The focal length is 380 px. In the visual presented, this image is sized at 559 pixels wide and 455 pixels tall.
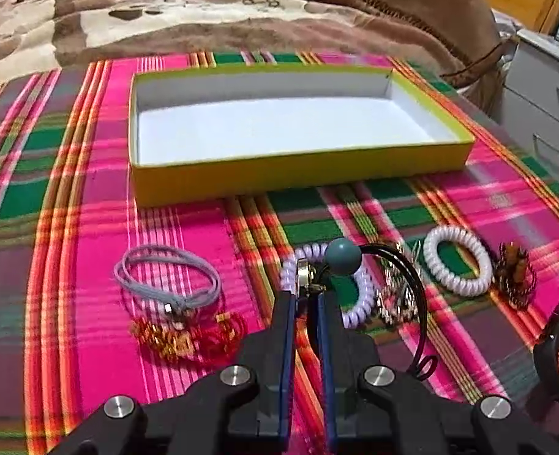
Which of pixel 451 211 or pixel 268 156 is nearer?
pixel 268 156

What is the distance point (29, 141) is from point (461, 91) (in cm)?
82.3

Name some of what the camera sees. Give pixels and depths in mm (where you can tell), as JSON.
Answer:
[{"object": "lilac coil bracelet", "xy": [362, 304]}, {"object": "teal bead", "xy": [345, 257], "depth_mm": 136}]

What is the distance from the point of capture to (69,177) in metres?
0.25

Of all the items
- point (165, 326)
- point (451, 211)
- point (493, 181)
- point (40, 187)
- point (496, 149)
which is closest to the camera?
point (165, 326)

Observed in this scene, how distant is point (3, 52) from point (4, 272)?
620 mm

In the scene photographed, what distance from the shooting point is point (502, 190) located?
30.1 centimetres

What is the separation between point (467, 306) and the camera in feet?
0.68

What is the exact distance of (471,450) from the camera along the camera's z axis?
0.06m

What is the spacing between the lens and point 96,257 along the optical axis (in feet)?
0.66

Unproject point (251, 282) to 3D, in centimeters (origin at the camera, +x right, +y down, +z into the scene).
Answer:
(-1.5, 3.0, 20.5)

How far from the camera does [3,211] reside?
0.21m

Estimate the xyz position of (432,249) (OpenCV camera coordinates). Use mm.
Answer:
(98, 15, 229)

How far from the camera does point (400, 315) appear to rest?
197 millimetres

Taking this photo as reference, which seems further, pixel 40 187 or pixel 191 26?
pixel 191 26

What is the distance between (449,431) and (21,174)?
0.31 meters

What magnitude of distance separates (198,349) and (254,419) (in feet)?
0.35

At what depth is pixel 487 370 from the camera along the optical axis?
17.5cm
